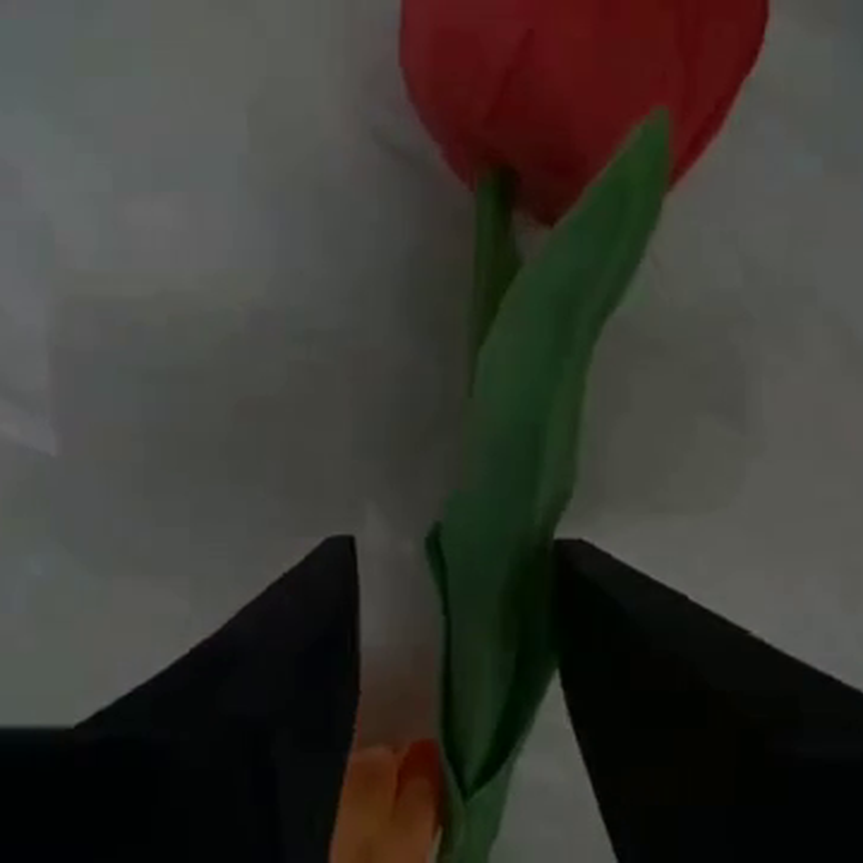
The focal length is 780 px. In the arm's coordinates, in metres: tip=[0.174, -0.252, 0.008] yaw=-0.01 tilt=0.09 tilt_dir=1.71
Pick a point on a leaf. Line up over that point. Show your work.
Leaf: at (490, 540)
Spot straight below the gripper: (463, 566)
Error right in the image ~ 0.002 m
Error up in the image ~ 0.009 m
Image right, in the arm's axes = (cos(yaw), sin(yaw)) = (cos(-0.01), sin(-0.01)) = (1.000, -0.010)
Image up, in the arm's axes = (-sin(yaw), cos(yaw)) = (0.010, 1.000)
Move = error right * image right + error up * image up = 0.002 * (1.000, -0.010) + 0.009 * (0.010, 1.000) = (0.002, 0.009) m
Target = tip + move = (0.174, -0.252) + (0.002, 0.009) = (0.176, -0.243) m
Length of the move = sqrt(0.002**2 + 0.009**2) = 0.009 m
Already lined up (within 0.02 m)? 0.009 < 0.02, so yes
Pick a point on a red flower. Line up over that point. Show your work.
Red flower: at (538, 75)
Spot straight below the gripper: (463, 566)
Error right in the image ~ 0.005 m
Error up in the image ~ 0.062 m
Image right, in the arm's axes = (cos(yaw), sin(yaw)) = (cos(-0.01), sin(-0.01)) = (1.000, -0.010)
Image up, in the arm's axes = (-sin(yaw), cos(yaw)) = (0.010, 1.000)
Move = error right * image right + error up * image up = 0.005 * (1.000, -0.010) + 0.062 * (0.010, 1.000) = (0.006, 0.062) m
Target = tip + move = (0.174, -0.252) + (0.006, 0.062) = (0.180, -0.190) m
Length of the move = sqrt(0.006**2 + 0.062**2) = 0.062 m
Already lined up (within 0.02 m)? 0.062 >= 0.02, so no
